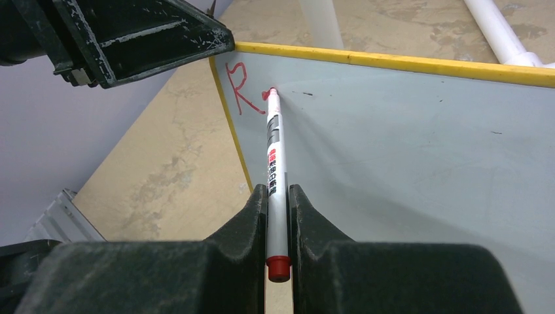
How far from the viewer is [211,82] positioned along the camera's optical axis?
0.552m

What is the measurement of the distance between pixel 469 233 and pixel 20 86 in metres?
0.624

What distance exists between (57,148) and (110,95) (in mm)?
135

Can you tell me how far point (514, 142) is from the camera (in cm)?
12.4

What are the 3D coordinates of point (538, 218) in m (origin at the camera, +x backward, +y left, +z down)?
(-0.137, -0.125, 0.028)

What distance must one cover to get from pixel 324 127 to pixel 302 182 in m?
0.066

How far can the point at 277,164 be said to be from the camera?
146 millimetres

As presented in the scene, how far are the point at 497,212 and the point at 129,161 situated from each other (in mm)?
557

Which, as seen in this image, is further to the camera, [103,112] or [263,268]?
[103,112]

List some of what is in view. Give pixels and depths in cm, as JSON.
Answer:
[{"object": "slim white marker pen", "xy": [273, 147], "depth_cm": 15.5}]

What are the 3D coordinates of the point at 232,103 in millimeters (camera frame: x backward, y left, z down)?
(-246, 44, -50)

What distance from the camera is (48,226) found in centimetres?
53.2

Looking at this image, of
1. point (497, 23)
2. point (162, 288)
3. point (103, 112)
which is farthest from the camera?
point (103, 112)

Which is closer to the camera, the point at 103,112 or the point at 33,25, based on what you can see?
the point at 33,25

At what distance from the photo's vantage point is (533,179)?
5.05 inches

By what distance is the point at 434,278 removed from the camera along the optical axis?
31mm

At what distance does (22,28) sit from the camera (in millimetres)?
156

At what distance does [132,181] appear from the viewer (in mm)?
503
